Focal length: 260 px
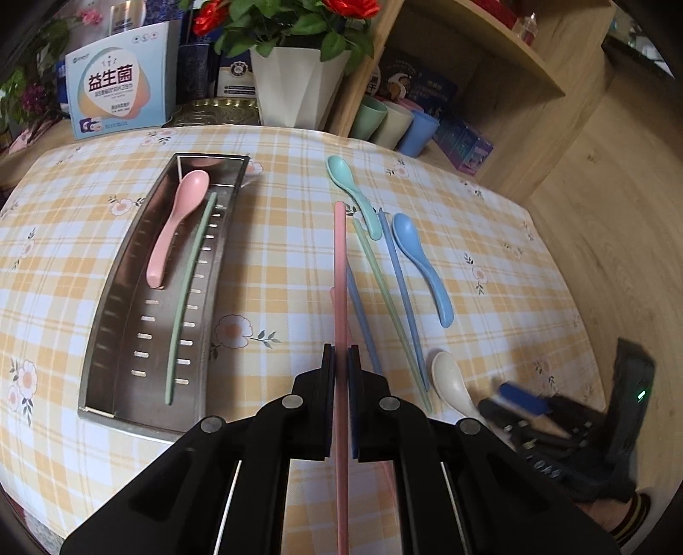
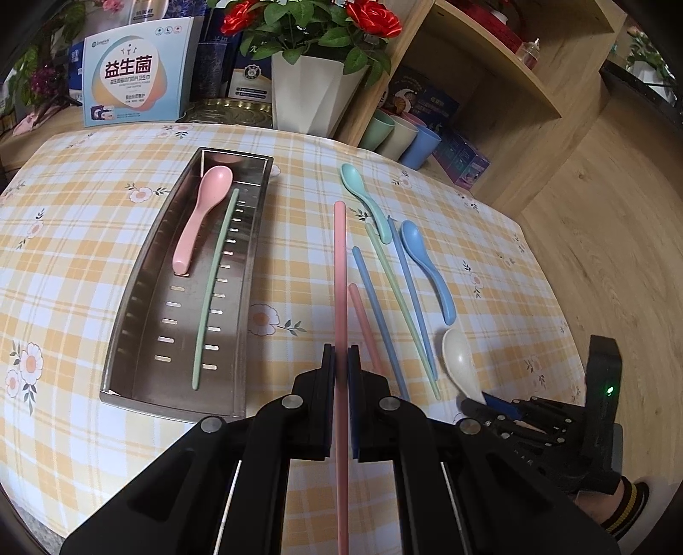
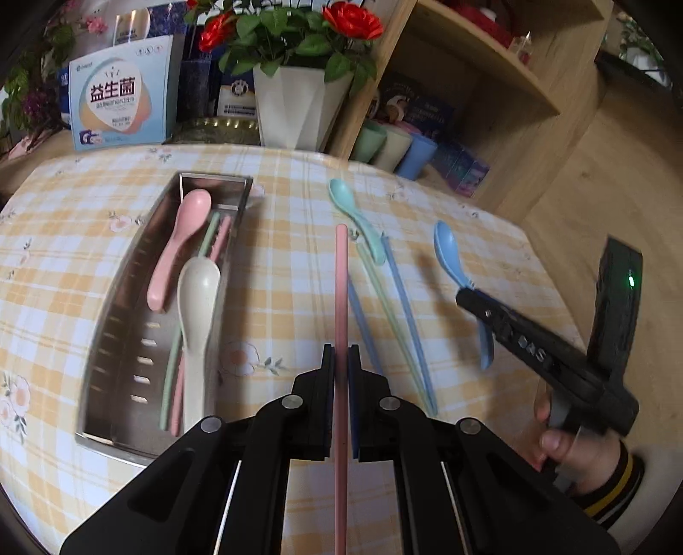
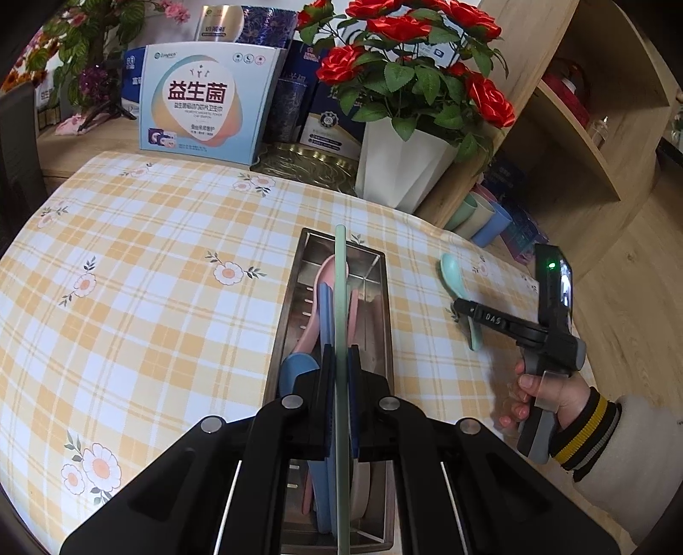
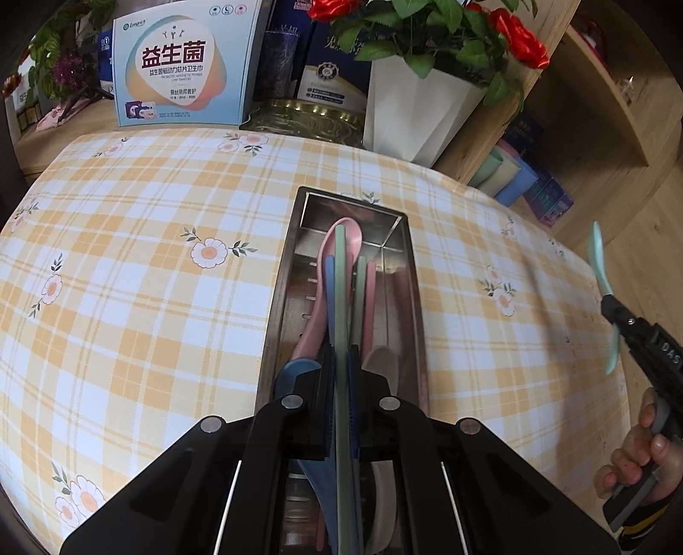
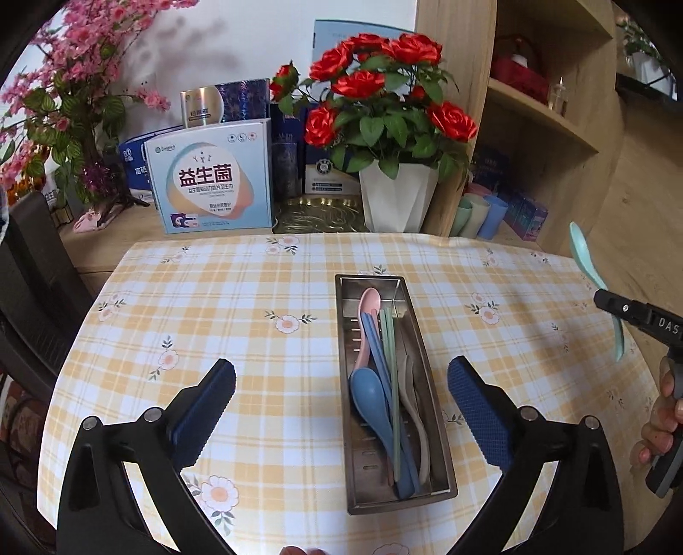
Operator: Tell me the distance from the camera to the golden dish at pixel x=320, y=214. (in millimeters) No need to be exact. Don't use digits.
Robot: six hundred twenty millimetres
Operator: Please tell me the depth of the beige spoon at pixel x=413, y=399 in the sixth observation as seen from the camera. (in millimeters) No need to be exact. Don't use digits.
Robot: two hundred fifty-two millimetres
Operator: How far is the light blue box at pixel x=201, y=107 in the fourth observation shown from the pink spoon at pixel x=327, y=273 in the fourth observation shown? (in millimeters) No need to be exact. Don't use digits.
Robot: three hundred ninety-seven millimetres
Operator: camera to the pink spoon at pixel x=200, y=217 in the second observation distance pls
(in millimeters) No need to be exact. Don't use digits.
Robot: two hundred twenty-three millimetres
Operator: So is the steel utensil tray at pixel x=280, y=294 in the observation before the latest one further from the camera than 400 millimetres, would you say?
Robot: no
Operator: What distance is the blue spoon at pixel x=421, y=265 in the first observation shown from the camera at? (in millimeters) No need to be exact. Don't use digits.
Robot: two hundred eighty-four millimetres
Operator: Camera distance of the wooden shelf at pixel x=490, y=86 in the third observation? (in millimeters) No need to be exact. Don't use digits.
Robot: five hundred ten millimetres
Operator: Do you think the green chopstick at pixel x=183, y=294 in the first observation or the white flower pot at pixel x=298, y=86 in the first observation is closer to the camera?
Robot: the green chopstick
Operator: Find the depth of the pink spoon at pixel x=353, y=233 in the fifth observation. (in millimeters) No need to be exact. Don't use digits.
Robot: two hundred five millimetres
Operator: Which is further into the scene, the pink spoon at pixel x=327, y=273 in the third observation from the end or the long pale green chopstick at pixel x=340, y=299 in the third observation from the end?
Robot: the pink spoon
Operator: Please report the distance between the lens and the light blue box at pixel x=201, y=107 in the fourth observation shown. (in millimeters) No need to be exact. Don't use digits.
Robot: three hundred forty-five millimetres
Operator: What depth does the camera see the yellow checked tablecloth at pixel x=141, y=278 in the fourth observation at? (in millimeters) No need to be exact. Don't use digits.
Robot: two hundred eight millimetres
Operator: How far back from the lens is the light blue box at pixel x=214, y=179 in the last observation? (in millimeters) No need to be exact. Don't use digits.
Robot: four hundred sixty-four millimetres
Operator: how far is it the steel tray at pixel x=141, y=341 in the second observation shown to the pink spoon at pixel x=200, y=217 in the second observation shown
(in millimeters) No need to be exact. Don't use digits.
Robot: one hundred twenty-eight millimetres
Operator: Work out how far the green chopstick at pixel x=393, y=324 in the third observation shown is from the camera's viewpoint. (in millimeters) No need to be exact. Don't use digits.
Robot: two hundred fifty-seven millimetres
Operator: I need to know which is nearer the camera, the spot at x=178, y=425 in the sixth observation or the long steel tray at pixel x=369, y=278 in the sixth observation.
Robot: the spot at x=178, y=425 in the sixth observation
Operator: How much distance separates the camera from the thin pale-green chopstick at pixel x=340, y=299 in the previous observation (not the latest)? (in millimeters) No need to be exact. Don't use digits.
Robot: one hundred forty-two millimetres
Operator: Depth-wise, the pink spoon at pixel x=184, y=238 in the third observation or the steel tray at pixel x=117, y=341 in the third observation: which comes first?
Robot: the steel tray
